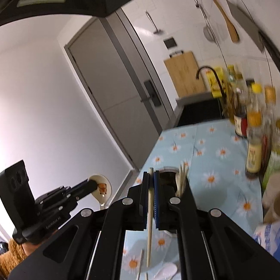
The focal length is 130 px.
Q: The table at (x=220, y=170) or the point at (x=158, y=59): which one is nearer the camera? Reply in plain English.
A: It's the table at (x=220, y=170).
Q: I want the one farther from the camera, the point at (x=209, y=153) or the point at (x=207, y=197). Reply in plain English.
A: The point at (x=209, y=153) is more distant.
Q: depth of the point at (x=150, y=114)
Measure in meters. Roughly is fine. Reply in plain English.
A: 1.38 m from the camera.
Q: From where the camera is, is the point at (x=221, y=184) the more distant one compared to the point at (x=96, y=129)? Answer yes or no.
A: No.
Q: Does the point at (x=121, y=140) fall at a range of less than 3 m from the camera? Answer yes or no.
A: Yes.
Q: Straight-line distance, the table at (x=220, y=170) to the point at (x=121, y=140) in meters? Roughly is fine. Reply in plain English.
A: Best guess: 1.53 m.
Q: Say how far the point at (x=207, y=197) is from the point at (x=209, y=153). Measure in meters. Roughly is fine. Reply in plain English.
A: They're about 0.20 m apart.
